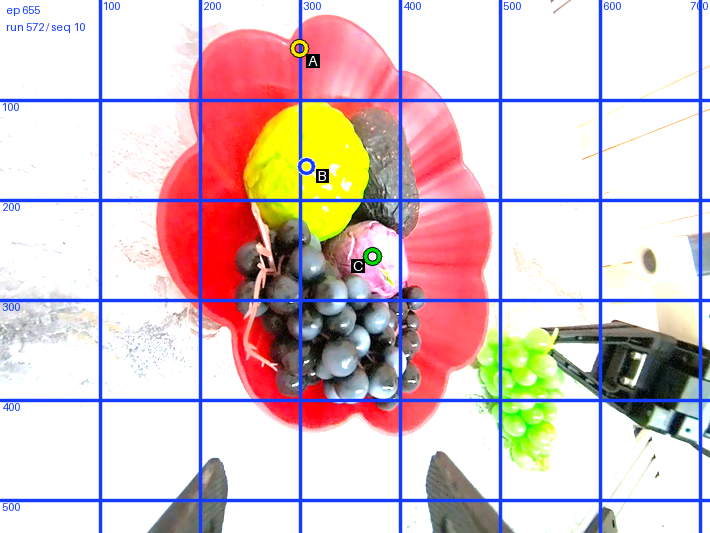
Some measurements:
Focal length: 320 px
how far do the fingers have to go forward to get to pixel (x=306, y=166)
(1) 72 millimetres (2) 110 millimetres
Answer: 2
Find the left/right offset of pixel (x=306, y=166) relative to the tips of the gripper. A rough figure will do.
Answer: left 8 millimetres
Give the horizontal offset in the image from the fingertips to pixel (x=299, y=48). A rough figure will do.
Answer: left 13 millimetres
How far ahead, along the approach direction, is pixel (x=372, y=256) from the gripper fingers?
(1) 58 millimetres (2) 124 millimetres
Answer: 2
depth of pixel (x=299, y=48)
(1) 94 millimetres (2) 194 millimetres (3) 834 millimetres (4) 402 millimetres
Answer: 2
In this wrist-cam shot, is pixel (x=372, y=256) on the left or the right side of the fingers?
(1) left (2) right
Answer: 2
